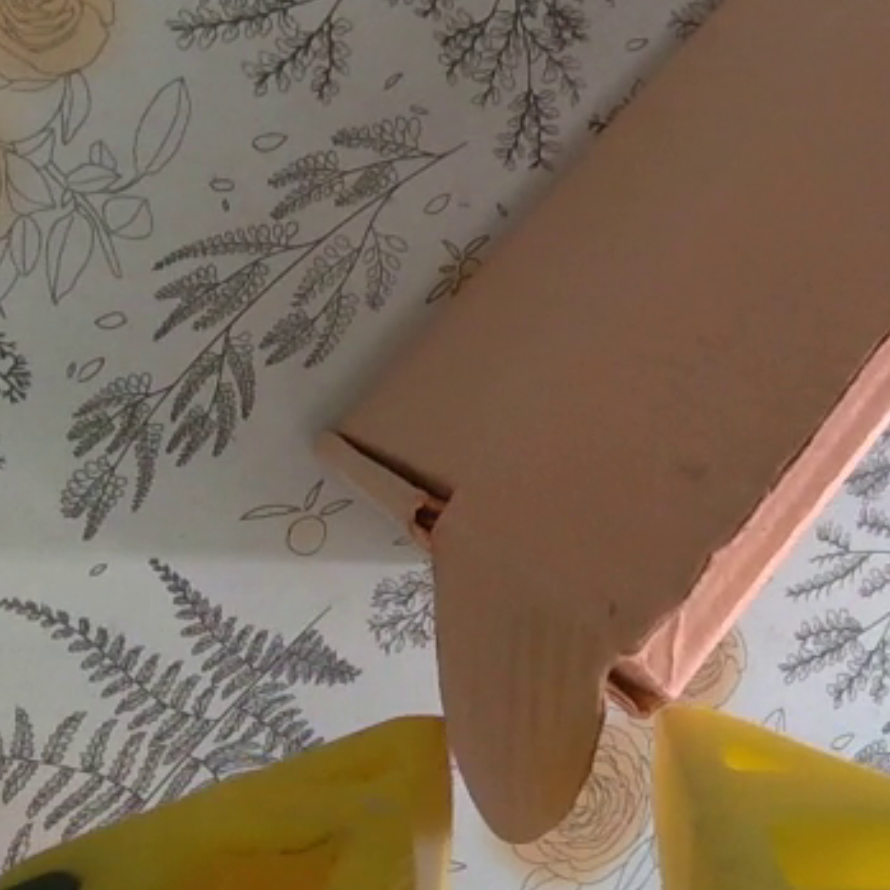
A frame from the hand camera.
sideways + vertical offset from gripper axis to the paper box at (610, 439)
Tell me briefly.
Translate 0.007 metres right and 0.017 metres up.
How far ahead along the tool axis is the paper box at (610, 439) from the TCP? Tell me briefly.
0.032 metres.
